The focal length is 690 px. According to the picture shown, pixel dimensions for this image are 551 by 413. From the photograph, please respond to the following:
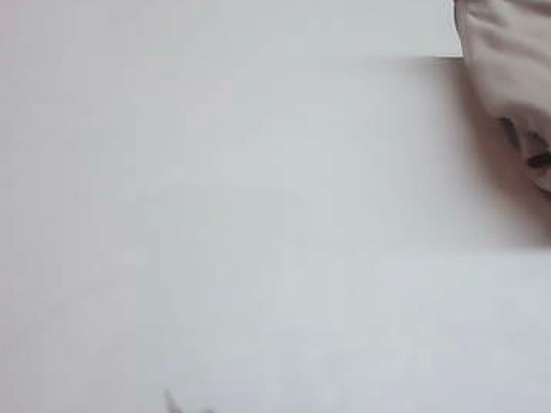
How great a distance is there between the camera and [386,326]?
0.280 m

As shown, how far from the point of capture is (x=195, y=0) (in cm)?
52.7

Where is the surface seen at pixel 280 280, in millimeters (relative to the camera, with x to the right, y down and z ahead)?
(2, 32, 299)

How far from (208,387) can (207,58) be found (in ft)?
0.838

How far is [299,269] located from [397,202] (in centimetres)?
6.8

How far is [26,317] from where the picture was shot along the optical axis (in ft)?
0.926

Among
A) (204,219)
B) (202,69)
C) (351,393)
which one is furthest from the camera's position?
(202,69)

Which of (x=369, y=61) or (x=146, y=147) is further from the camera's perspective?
(x=369, y=61)

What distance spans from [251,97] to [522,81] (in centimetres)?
15.7

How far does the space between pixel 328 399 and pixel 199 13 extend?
1.119 ft

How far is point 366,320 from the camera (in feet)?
0.924

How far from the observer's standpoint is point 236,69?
0.443 m

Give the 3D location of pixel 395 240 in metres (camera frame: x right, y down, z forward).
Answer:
(0.056, 0.016, 0.319)

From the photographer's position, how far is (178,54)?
45.8cm

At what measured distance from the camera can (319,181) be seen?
354 mm

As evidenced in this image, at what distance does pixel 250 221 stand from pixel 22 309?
0.339 feet

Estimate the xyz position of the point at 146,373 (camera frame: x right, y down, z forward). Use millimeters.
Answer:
(-47, 61, 262)

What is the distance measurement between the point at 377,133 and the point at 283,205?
3.32 inches

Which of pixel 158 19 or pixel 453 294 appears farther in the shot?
pixel 158 19

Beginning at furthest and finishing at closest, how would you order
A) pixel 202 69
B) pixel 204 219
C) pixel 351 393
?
pixel 202 69 > pixel 204 219 > pixel 351 393

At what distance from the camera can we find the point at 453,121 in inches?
15.79

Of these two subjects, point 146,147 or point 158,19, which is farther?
point 158,19

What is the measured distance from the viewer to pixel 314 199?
1.121 feet
